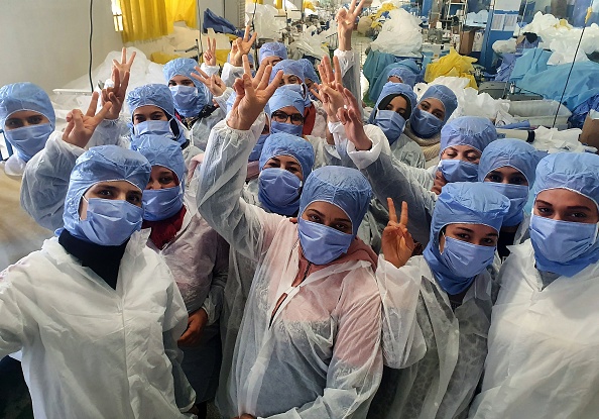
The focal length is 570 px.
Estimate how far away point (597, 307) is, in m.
1.29
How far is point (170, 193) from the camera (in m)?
1.56
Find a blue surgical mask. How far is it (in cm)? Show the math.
Location: (110, 221)
Endpoints: (79, 224), (141, 217)
Size in pixels = sqrt((141 - 79)**2 + (224 - 217)**2) = 62 px
Physical size ~ 14.0 cm
Distance from the camera = focal length * physical size / size in pixels = 570 * 14.0 / 62 = 128.7 cm
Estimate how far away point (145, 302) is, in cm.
129.7
